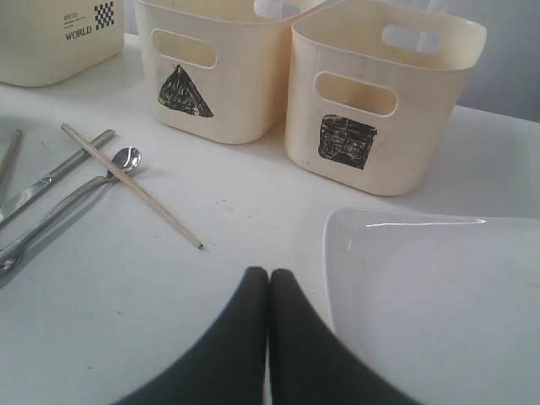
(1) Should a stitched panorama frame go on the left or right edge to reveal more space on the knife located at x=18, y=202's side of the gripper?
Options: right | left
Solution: left
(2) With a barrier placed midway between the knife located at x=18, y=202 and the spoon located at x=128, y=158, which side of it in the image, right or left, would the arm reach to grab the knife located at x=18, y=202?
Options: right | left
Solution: left
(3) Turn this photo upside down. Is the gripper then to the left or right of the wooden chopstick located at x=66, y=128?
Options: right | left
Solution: left
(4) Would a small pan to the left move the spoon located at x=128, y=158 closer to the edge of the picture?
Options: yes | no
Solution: no
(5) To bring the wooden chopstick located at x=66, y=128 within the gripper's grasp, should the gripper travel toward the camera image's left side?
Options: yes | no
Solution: yes
